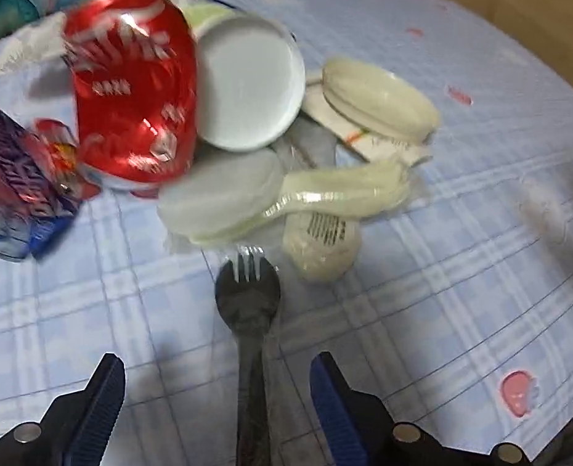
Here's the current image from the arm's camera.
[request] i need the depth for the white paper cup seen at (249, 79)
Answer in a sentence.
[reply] The white paper cup seen at (249, 79) sits 17.9 centimetres from the camera.
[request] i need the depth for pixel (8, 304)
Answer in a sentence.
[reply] Pixel (8, 304) sits 14.8 centimetres from the camera.
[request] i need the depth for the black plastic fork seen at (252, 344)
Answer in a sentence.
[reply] The black plastic fork seen at (252, 344) sits 15.7 centimetres from the camera.
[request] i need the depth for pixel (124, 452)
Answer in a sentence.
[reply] Pixel (124, 452) sits 12.0 centimetres from the camera.
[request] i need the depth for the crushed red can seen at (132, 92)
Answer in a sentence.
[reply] The crushed red can seen at (132, 92) sits 15.6 centimetres from the camera.
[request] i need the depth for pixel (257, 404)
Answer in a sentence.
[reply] Pixel (257, 404) sits 14.1 centimetres from the camera.
